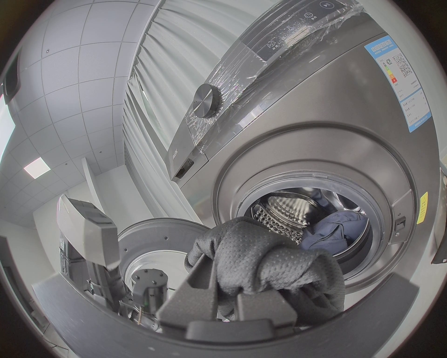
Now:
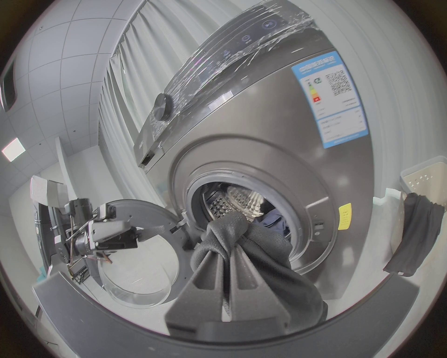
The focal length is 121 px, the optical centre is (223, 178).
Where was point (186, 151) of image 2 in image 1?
[240, 153]
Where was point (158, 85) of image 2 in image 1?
[181, 100]
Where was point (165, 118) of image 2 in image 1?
[211, 114]
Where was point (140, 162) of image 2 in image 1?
[174, 175]
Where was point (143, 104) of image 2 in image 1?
[168, 121]
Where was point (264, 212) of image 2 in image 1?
[311, 222]
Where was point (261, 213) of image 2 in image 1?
[307, 223]
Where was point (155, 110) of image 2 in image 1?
[195, 107]
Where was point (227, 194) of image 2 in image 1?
[268, 206]
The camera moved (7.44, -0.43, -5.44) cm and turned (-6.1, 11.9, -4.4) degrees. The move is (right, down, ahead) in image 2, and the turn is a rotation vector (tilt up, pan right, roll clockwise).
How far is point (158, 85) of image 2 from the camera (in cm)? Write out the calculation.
In image 1: (181, 100)
Lens distortion: too large to triangulate
Estimated depth ≈ 83.7 cm
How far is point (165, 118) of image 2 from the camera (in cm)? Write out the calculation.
In image 1: (211, 114)
Lens distortion: too large to triangulate
Estimated depth ≈ 22.1 cm
